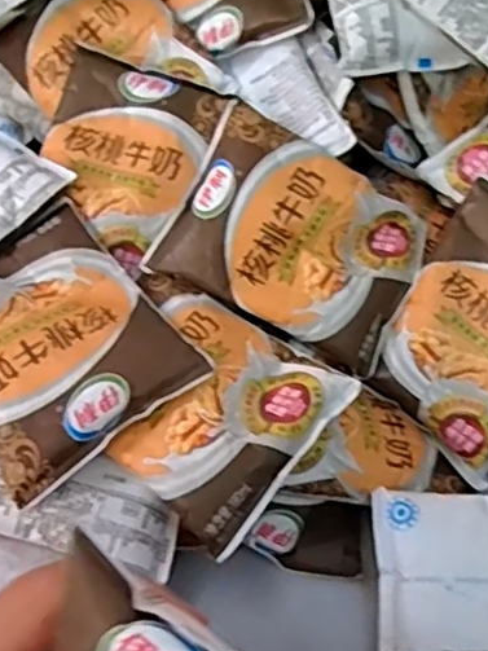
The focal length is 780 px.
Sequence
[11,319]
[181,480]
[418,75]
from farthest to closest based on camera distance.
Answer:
[418,75] > [11,319] > [181,480]

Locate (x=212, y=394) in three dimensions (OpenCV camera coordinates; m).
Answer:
(-0.014, 0.030, 0.346)

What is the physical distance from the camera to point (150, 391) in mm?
340

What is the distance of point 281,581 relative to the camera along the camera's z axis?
1.189ft

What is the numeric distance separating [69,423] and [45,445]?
0.013m

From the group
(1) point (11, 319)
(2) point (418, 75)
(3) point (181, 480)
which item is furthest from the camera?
(2) point (418, 75)

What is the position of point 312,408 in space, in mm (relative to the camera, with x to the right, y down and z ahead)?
(31, 37, 344)

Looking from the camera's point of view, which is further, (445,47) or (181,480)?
(445,47)

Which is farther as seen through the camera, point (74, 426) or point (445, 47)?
point (445, 47)

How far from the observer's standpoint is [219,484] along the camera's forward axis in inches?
12.93

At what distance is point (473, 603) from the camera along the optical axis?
1.071ft

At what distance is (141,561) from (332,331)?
136 millimetres

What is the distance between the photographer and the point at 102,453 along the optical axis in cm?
34.0

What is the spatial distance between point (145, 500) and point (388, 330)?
145 mm

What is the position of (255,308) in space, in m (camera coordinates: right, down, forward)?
(0.006, -0.008, 0.383)

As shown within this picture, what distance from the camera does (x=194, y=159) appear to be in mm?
398

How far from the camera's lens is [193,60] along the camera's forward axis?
1.368ft

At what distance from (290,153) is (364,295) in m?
0.079

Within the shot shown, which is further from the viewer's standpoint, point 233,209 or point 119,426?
point 233,209

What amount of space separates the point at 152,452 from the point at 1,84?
10.07 inches

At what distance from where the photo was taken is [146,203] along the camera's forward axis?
1.314ft

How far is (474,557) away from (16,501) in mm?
196

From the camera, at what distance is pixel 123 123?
1.341ft
